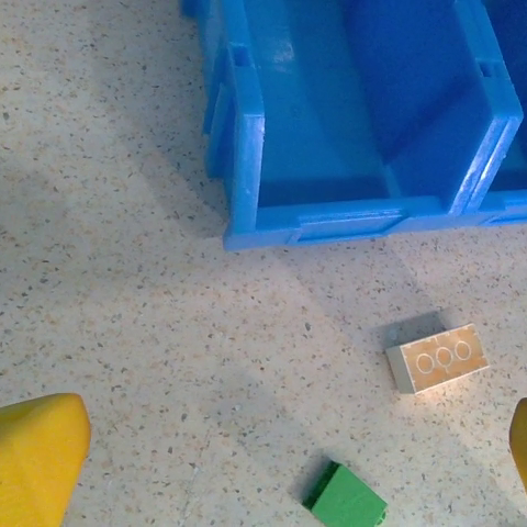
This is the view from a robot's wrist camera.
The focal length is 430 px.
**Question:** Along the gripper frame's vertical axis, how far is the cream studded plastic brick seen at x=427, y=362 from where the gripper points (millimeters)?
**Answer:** For the arm to point straight at the cream studded plastic brick seen at x=427, y=362, its up/down shift in the end effector's frame is 113 mm down.

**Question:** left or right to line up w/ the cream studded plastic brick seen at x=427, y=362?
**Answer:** In the photo, the cream studded plastic brick seen at x=427, y=362 is found to the right of the gripper.

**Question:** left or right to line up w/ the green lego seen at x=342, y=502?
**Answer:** In the photo, the green lego seen at x=342, y=502 is found to the right of the gripper.

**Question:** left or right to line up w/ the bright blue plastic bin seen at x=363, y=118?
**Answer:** In the photo, the bright blue plastic bin seen at x=363, y=118 is found to the right of the gripper.

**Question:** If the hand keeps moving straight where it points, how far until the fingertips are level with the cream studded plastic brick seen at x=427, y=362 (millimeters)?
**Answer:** The along-axis distance from the fingertips to the cream studded plastic brick seen at x=427, y=362 works out to 154 mm.

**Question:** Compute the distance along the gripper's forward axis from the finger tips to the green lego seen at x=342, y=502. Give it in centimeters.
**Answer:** Along where the gripper points, the separation between its tips and the green lego seen at x=342, y=502 is 8.9 cm.

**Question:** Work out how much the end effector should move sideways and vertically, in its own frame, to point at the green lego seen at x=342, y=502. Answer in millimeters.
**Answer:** The sideways and vertical offset from the gripper's axis to the green lego seen at x=342, y=502 is 26 mm right and 162 mm down.

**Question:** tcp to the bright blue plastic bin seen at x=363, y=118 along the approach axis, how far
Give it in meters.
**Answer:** In the pointing direction, the distance still to close between the jaws and the bright blue plastic bin seen at x=363, y=118 is 0.294 m.

